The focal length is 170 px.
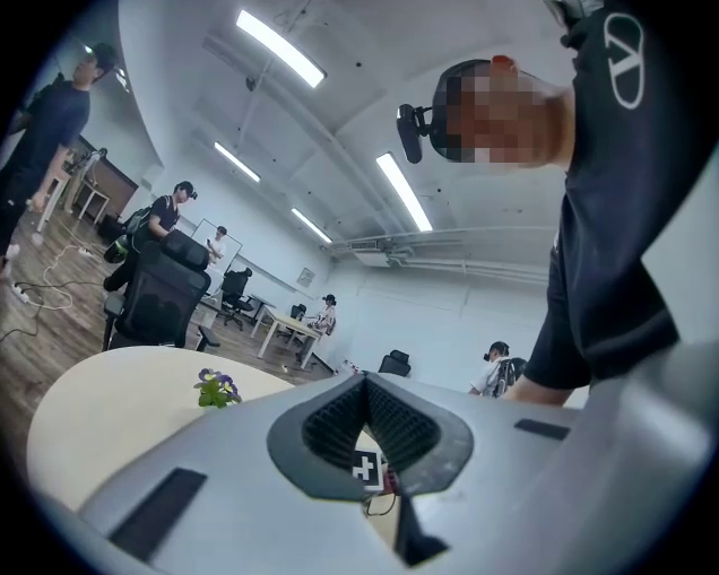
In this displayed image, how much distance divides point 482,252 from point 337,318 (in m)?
3.790

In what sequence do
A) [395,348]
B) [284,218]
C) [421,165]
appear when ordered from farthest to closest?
[284,218]
[395,348]
[421,165]

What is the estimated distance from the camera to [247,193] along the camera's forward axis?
149.91 inches

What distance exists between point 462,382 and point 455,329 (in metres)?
0.914

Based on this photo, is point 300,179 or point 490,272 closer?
point 490,272

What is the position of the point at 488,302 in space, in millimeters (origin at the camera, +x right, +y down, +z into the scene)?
(2281, 258, 2564)

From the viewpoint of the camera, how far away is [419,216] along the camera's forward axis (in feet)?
7.236

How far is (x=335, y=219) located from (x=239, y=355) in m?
3.776

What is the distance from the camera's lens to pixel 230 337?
255.9 centimetres

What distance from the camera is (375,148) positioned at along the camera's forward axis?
2.329 m

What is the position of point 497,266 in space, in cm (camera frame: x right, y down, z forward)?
(208.2, -32.7, 213.0)

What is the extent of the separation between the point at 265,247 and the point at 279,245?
44.4 centimetres

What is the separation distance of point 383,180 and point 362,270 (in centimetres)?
265.6

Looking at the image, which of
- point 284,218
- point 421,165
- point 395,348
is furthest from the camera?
point 284,218

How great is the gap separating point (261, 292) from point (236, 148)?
375.6 cm

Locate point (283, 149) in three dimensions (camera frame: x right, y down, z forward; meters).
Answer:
(-1.597, -2.887, 2.808)

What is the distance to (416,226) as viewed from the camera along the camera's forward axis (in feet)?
11.208

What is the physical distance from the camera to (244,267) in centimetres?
415.6

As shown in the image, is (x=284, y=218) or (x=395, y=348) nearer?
(x=395, y=348)

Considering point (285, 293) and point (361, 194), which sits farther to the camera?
point (285, 293)

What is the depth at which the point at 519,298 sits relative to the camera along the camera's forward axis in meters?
2.238

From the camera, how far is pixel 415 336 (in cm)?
311.1

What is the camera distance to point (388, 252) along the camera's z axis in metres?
3.764
